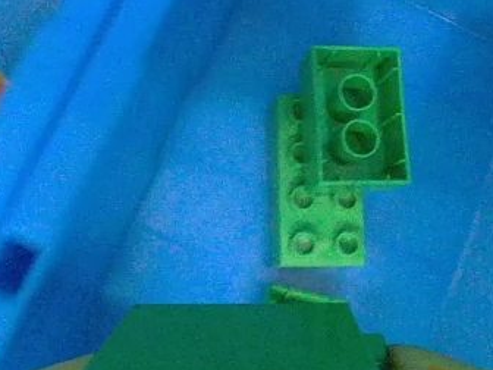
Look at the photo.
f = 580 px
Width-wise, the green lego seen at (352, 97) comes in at 3cm.
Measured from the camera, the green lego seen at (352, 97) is 20cm away.
